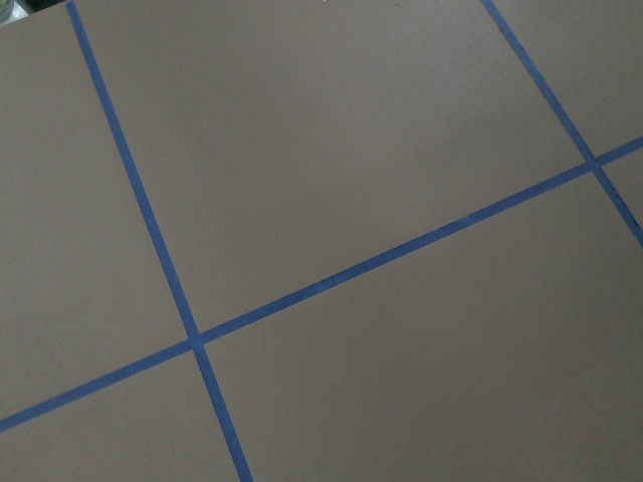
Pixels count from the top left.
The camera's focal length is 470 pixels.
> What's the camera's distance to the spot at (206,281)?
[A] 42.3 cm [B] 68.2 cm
A
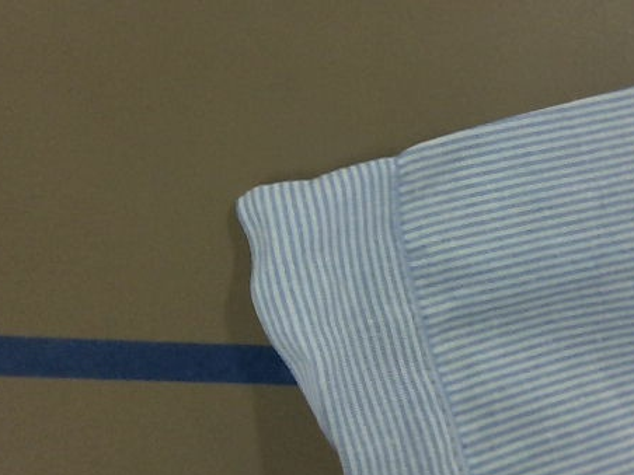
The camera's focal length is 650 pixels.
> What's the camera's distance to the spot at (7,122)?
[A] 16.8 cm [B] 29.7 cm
A
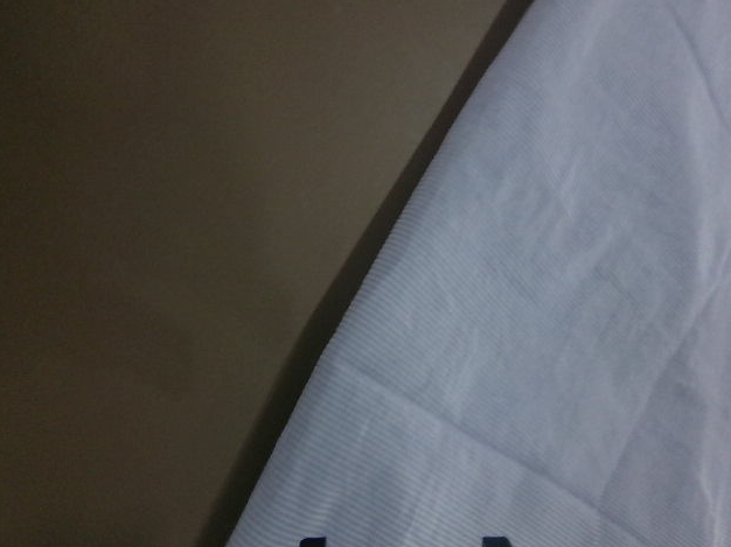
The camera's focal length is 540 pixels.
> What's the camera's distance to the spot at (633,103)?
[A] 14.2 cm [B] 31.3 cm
B
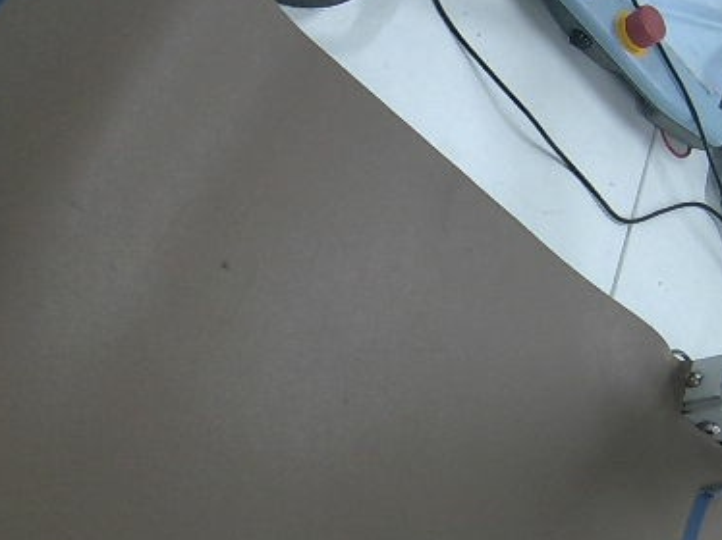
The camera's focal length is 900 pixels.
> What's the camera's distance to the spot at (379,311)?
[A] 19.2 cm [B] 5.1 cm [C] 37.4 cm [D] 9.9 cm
C
